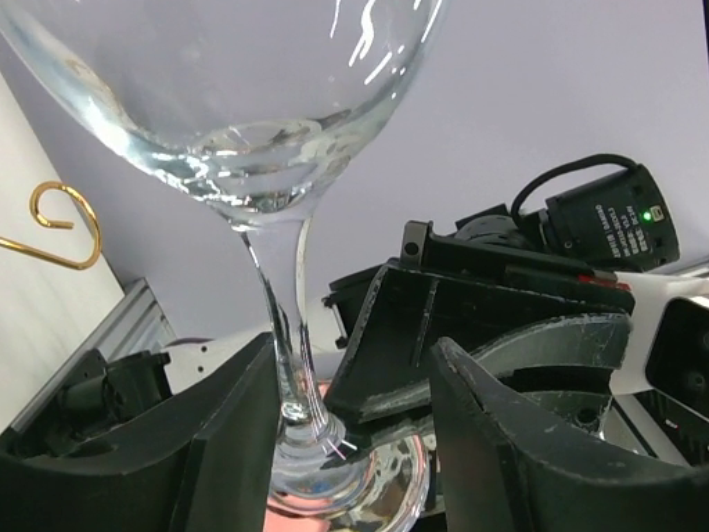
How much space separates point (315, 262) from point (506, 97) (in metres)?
0.37

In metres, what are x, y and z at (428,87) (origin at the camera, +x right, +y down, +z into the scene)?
(0.104, -0.250, 0.768)

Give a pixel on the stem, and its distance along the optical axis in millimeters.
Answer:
(291, 348), 135 millimeters

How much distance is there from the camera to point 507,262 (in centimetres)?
22.3

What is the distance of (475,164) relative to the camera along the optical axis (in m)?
0.81

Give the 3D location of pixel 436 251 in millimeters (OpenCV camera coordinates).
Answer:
(35, -6, 232)

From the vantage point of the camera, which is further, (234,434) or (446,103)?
(446,103)

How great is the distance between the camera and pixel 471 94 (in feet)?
2.53

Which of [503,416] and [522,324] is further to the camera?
[522,324]

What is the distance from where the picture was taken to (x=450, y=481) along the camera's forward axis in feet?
0.38

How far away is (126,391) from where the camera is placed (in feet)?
1.88

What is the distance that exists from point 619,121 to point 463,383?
2.626 ft

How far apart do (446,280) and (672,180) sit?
75.4 centimetres

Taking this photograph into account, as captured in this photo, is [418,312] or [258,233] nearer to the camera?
[258,233]

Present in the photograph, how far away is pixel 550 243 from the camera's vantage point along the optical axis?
289mm

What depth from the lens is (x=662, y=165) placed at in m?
0.81

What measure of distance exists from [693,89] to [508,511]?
2.902 ft

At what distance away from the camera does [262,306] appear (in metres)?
0.93
